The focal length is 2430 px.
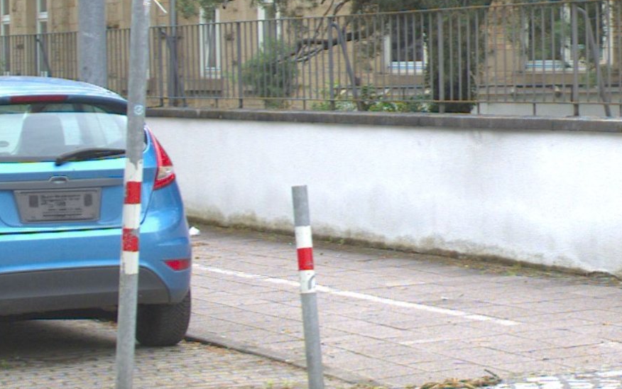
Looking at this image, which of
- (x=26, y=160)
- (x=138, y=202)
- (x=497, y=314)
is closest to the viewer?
(x=138, y=202)

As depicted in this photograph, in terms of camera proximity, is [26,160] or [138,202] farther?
[26,160]

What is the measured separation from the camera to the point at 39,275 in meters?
12.1

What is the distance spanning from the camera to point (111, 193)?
12342 millimetres

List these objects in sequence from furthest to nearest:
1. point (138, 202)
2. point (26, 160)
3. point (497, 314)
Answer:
point (497, 314), point (26, 160), point (138, 202)

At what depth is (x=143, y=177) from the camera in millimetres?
12379

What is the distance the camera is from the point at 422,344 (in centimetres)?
1243

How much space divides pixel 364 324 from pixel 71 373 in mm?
2042

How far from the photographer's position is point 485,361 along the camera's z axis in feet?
38.5

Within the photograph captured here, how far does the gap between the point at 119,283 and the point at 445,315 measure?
2184 mm

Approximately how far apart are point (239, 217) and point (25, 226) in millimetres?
8805

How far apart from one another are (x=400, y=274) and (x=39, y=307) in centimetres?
440

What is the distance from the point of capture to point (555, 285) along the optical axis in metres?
15.0

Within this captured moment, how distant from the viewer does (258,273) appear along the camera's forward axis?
16.6 metres

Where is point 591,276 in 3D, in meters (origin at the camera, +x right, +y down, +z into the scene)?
(1.76, 0.51, 15.26)

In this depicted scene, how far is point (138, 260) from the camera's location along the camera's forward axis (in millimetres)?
10140

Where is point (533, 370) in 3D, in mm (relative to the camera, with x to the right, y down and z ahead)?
(1043, 818, 11387)

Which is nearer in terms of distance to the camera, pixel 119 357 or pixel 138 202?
pixel 138 202

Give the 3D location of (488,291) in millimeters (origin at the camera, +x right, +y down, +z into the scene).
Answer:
(1089, 589, 14873)

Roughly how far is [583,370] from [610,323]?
1.72 m

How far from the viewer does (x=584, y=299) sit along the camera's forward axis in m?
14.1

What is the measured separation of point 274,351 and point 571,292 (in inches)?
108
